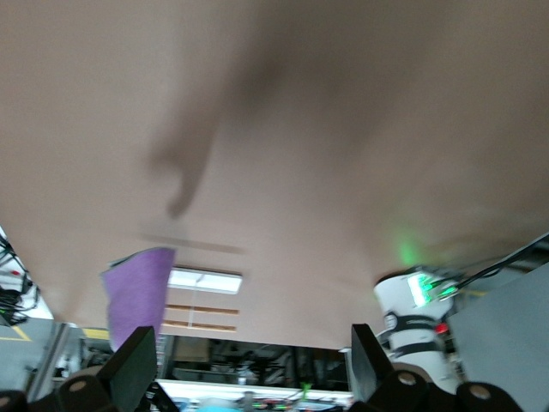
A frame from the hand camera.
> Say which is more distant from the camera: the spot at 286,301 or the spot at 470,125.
the spot at 286,301
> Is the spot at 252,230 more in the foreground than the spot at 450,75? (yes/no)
no
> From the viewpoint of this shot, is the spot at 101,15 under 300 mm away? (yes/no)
no
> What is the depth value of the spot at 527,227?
731 mm
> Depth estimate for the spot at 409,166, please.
589 mm
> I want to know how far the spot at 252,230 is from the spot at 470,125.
461 mm
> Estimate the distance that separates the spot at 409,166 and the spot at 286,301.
615 mm
